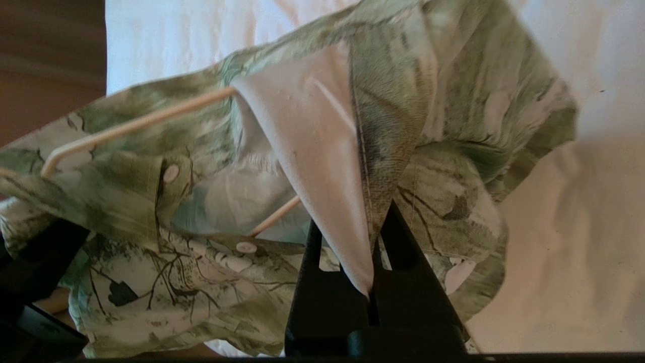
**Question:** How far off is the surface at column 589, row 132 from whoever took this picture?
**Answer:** 0.263 metres

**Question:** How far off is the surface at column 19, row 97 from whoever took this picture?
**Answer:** 1.033 metres

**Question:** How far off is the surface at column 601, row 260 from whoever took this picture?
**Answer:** 0.263 metres

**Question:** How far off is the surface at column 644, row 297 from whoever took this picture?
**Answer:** 0.250 metres

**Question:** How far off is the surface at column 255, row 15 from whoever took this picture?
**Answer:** 0.439 metres

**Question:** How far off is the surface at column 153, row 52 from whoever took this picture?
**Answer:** 0.561 metres

